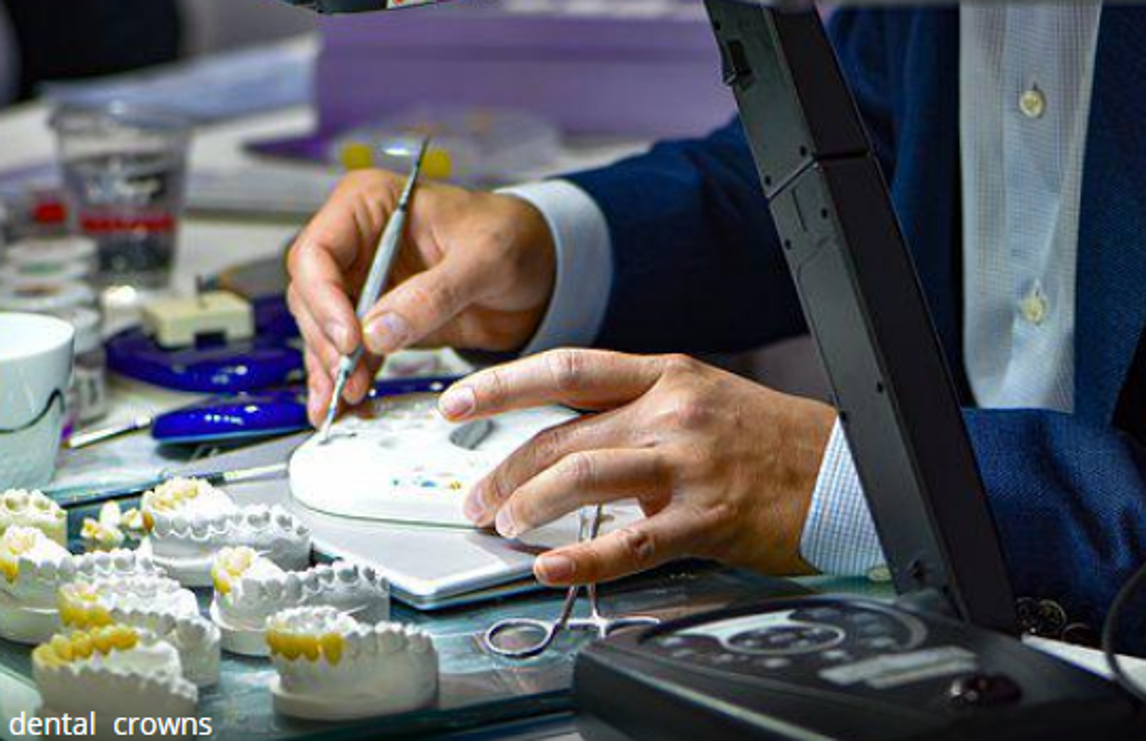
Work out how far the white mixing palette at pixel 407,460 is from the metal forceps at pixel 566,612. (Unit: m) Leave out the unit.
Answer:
0.15
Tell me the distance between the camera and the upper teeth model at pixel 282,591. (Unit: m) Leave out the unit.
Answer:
1.07
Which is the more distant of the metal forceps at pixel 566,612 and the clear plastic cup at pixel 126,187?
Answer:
clear plastic cup
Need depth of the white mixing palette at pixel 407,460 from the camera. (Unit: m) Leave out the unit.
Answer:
1.21
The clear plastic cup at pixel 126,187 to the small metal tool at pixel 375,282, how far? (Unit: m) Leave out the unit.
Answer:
0.34
